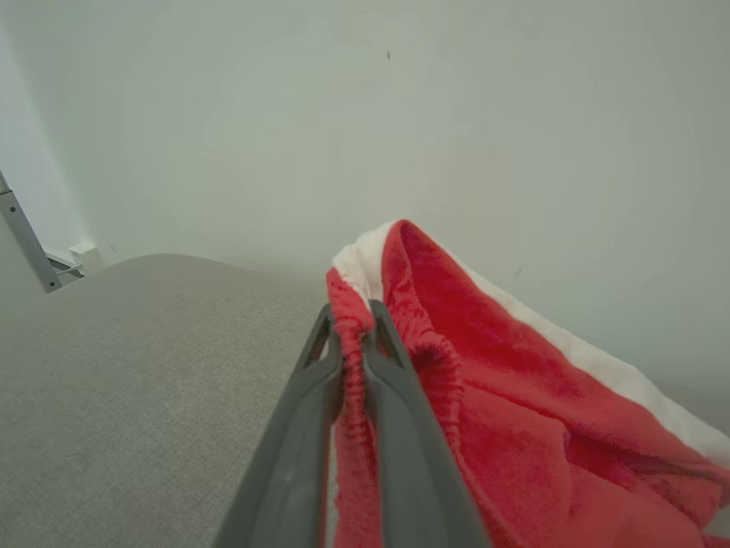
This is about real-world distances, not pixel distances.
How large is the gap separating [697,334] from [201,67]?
0.74 m

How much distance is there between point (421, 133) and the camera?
1.470 ft

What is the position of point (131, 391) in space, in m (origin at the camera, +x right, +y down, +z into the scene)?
(-0.190, 0.096, 0.302)

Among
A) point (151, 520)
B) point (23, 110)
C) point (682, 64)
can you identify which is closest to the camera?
point (151, 520)

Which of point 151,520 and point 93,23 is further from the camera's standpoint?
point 93,23

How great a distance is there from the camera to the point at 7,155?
32.26 inches

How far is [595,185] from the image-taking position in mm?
384

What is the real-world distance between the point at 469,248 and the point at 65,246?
1.10 m

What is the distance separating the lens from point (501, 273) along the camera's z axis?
0.48 meters

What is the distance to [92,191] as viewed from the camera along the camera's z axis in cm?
89.5

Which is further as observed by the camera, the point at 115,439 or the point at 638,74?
the point at 638,74

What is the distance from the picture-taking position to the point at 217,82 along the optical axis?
1.848 ft

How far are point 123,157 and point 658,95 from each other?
887 millimetres

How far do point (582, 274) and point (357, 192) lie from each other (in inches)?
11.92

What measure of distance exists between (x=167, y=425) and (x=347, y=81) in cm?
41.9

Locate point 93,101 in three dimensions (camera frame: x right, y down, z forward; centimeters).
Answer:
(-54.5, -34.6, 73.4)

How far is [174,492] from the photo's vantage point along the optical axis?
23.0cm

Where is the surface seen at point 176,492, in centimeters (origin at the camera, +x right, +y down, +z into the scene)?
(-11.8, 13.6, 23.0)

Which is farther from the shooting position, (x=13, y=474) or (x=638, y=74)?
(x=638, y=74)

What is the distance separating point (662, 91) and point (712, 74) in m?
0.04

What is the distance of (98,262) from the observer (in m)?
1.04

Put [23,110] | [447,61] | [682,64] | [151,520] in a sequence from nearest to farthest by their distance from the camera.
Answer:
1. [151,520]
2. [682,64]
3. [447,61]
4. [23,110]

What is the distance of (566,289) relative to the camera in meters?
0.45
